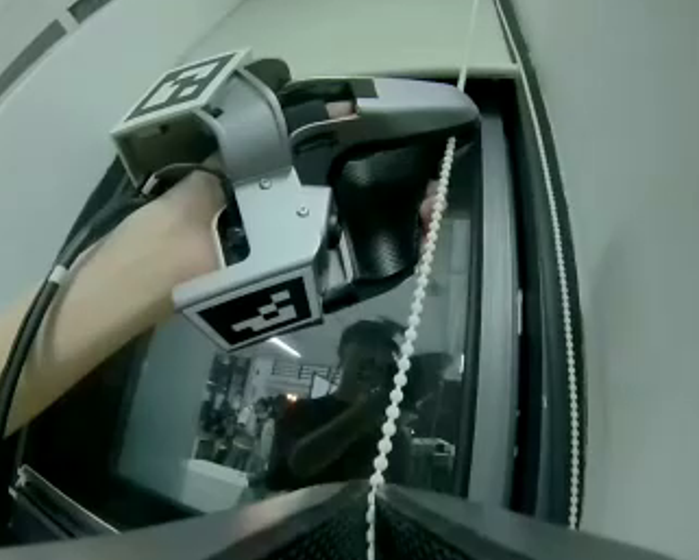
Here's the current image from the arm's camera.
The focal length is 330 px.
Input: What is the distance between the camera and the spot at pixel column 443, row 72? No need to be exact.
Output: 44 centimetres.
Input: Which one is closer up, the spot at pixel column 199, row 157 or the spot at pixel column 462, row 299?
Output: The spot at pixel column 199, row 157.
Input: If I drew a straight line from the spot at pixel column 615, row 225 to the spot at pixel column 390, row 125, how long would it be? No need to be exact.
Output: 17 centimetres.
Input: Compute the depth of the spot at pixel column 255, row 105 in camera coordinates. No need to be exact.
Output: 14 centimetres.
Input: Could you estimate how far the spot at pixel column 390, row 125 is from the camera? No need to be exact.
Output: 16 centimetres.
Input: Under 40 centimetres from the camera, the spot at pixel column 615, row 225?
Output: Yes.
